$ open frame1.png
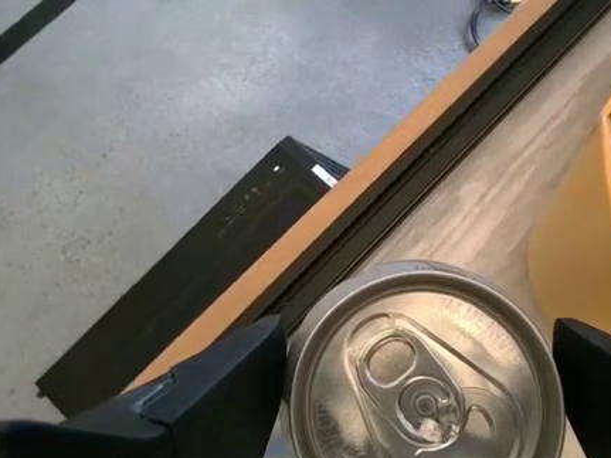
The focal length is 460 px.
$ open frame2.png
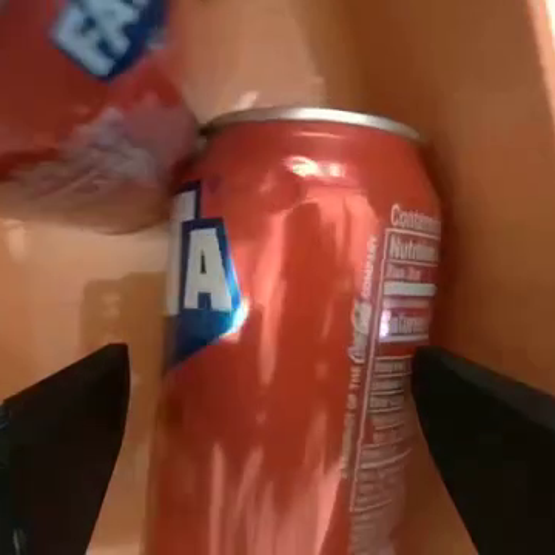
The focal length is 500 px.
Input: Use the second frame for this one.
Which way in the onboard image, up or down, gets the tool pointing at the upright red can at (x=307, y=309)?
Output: up
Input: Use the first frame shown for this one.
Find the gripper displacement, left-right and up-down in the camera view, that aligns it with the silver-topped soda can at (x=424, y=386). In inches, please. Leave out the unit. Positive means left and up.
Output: [-0.1, -0.1]
